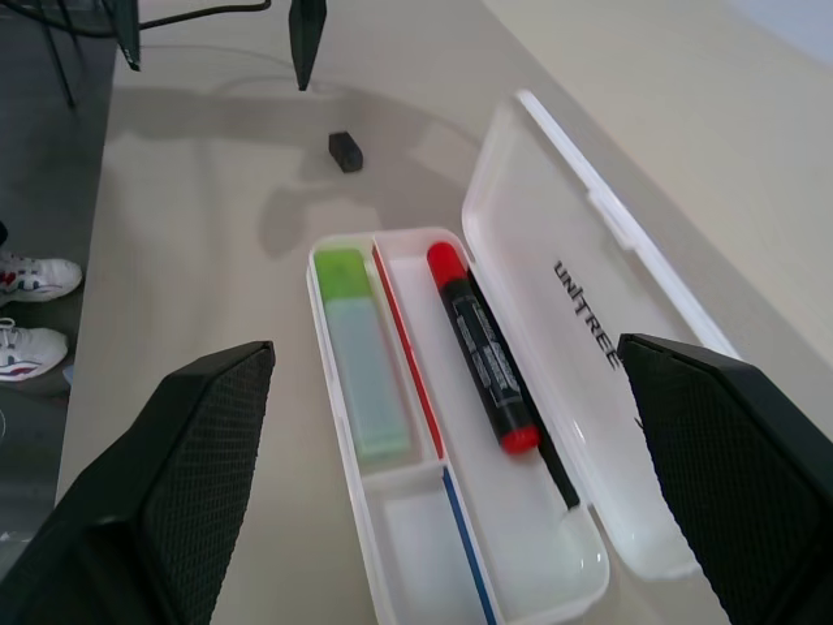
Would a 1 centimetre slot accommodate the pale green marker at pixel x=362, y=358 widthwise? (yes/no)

no

